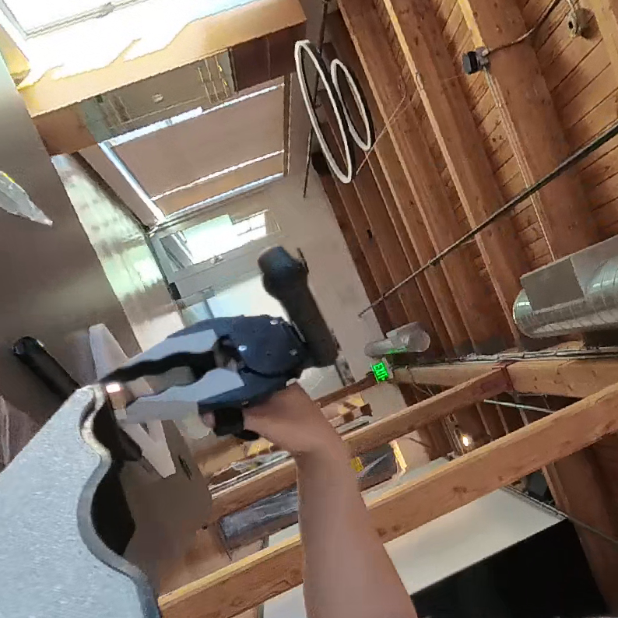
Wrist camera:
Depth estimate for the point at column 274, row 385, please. 52 cm
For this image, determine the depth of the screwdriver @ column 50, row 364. 46 cm
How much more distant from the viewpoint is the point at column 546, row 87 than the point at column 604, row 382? 70 cm
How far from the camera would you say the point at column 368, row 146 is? 479 cm
